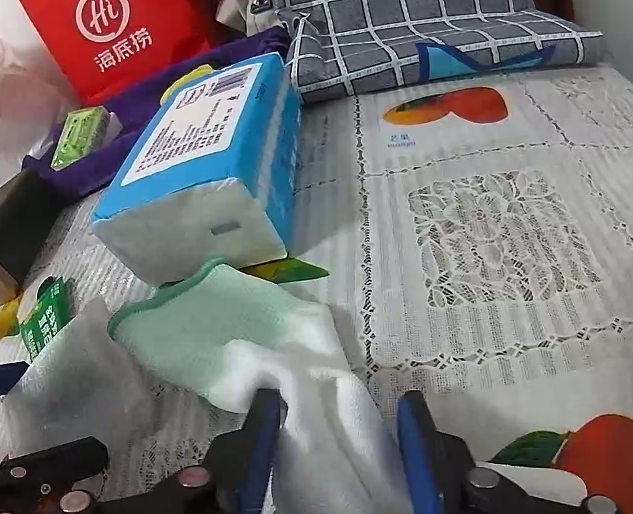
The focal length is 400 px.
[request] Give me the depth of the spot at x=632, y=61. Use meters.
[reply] about 0.342 m
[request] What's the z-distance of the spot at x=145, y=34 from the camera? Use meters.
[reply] about 0.438 m
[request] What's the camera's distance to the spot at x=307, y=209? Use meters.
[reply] about 0.215 m
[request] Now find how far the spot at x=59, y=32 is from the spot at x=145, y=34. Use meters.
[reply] about 0.142 m
